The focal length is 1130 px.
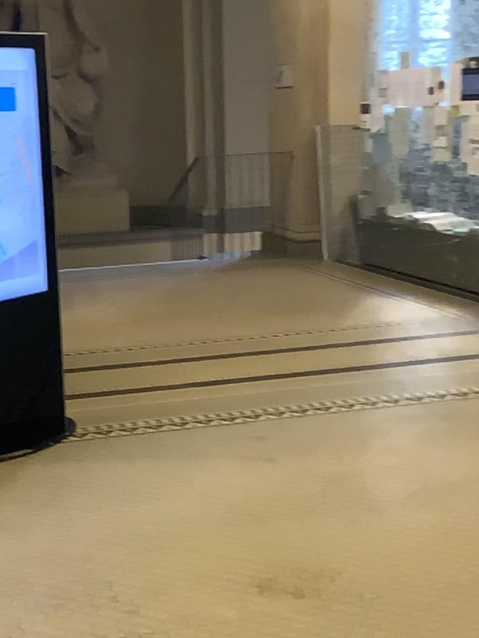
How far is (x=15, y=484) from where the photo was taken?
4.49m

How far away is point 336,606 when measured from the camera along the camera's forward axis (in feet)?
11.2

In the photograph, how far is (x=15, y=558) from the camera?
12.3ft

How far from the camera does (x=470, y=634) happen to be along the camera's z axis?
322cm
